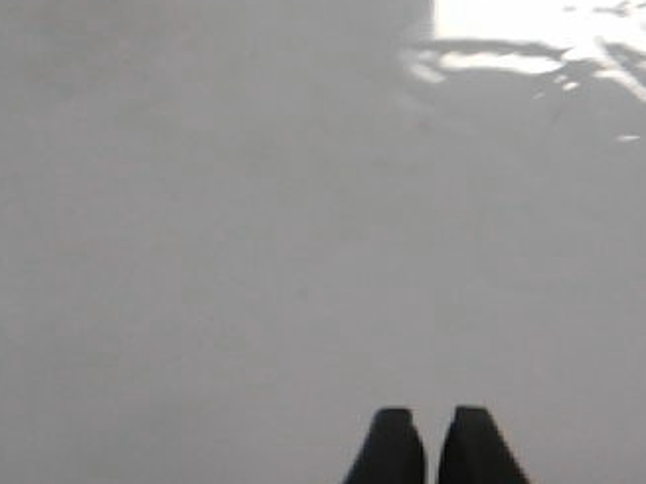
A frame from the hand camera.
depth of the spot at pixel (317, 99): 27 cm
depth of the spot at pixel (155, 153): 27 cm
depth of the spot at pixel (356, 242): 26 cm
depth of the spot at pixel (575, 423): 25 cm
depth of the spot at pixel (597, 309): 25 cm
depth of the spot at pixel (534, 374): 25 cm
